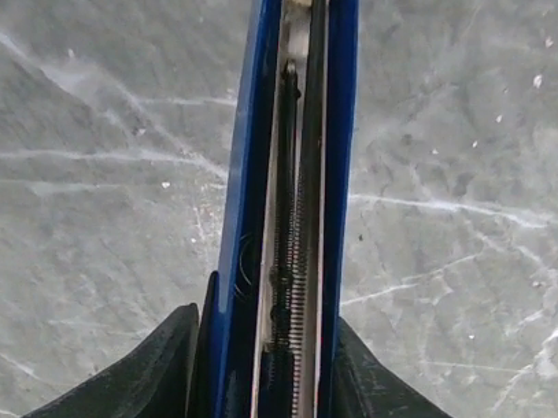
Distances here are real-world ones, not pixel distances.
The direct distance between pixel column 47, row 102 and pixel column 477, row 248 works out to 16 cm.
The direct distance between pixel column 161, row 191 and pixel column 322, row 384 works out to 13 cm.
The direct distance between pixel column 455, row 162 and pixel column 495, row 317 works out to 6 cm.
From the lens, pixel column 465, row 177 is about 20 cm away.
Weighing pixel column 477, row 248 against pixel column 322, row 384 for camera distance, the nearer is pixel column 322, row 384.
From where the picture was taken, pixel column 455, row 162 is about 19 cm away.
